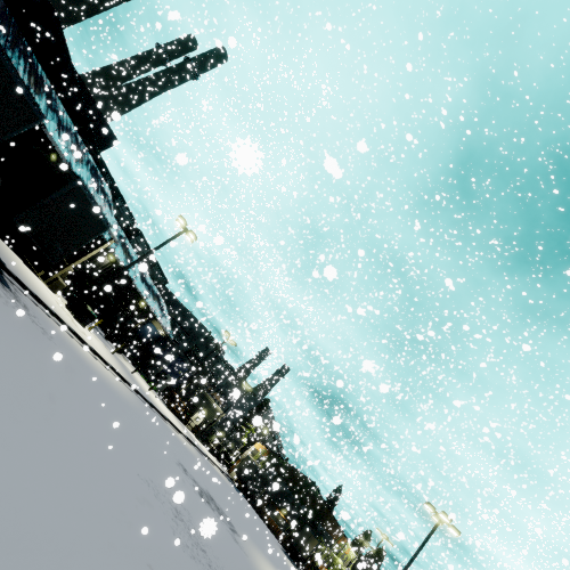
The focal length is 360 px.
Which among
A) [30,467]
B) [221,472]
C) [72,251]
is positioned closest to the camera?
[30,467]

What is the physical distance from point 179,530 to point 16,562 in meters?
8.26

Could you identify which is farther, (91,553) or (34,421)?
(34,421)

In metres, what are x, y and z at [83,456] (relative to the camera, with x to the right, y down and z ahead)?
(-4.77, 4.07, 8.44)

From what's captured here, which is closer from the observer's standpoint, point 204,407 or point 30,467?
point 30,467

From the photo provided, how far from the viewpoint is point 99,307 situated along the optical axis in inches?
1537

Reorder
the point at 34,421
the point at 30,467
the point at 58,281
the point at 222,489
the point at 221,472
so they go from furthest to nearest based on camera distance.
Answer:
1. the point at 221,472
2. the point at 222,489
3. the point at 58,281
4. the point at 34,421
5. the point at 30,467

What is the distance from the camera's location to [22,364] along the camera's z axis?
9259mm

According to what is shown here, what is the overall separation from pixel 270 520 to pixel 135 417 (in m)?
53.5

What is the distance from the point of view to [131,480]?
34.2 feet

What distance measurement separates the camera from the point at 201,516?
15.6m

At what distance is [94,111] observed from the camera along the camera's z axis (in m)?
27.6

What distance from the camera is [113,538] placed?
6.75 metres

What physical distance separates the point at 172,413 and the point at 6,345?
37.1 meters

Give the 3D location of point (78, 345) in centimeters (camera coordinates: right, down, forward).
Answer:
(-1100, 327, 1909)

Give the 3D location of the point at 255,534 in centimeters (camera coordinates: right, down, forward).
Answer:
(-257, 2185, 3124)

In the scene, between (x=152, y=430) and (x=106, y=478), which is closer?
(x=106, y=478)

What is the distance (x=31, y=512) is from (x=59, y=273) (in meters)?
24.5

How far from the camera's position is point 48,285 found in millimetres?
25389

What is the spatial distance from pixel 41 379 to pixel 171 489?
747 cm

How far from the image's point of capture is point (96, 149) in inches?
1133

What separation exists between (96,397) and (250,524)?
1013 inches

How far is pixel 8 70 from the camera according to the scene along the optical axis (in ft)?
35.3
